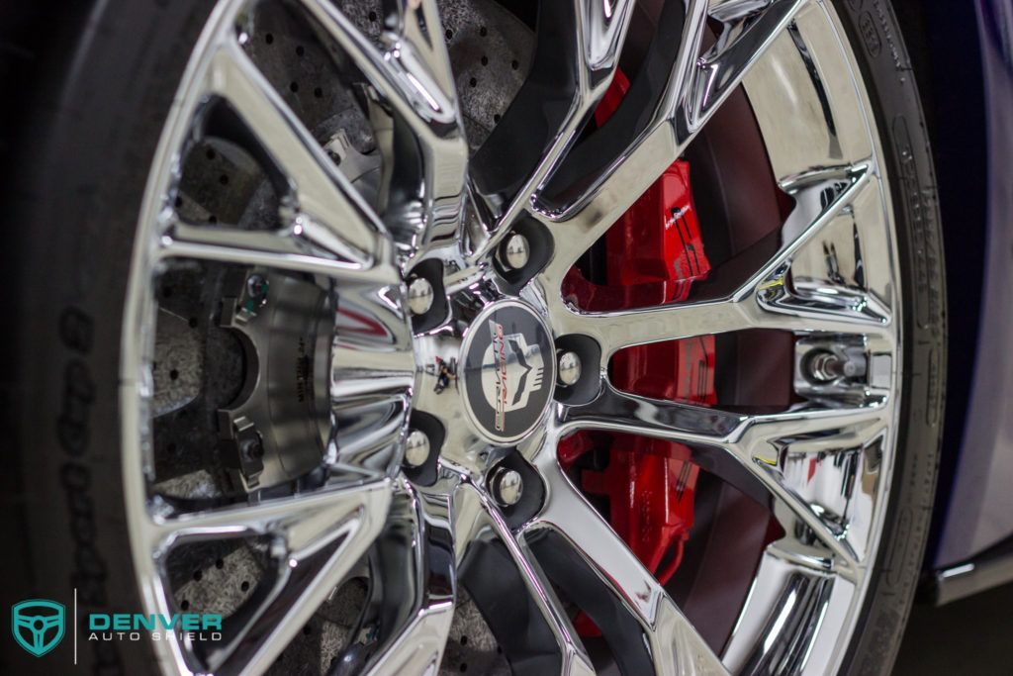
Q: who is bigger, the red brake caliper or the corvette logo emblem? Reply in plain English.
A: Of the red brake caliper and the corvette logo emblem, the one you would call bigger is the red brake caliper.
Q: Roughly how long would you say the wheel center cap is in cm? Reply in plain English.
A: The object referred to as the wheel center cap is roughly 6.5 centimetres long.
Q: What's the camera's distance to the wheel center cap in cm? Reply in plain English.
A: Along the camera's viewing axis, the wheel center cap is 71.1 centimetres out.
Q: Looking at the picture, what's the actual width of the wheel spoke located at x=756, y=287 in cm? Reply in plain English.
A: To fit around the wheel spoke located at x=756, y=287, the fingers should spread 4.4 centimetres.
